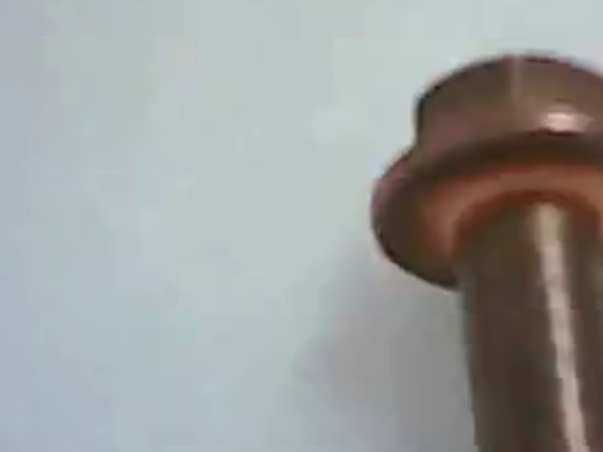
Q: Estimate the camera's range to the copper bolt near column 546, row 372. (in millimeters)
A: 92 millimeters.
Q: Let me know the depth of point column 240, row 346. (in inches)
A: 7.4 inches.
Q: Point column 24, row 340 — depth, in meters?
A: 0.196 meters.
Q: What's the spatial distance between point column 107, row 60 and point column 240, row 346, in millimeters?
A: 60 millimeters.
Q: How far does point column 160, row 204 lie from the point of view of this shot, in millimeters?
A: 178 millimeters.
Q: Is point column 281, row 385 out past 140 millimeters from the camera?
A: Yes.
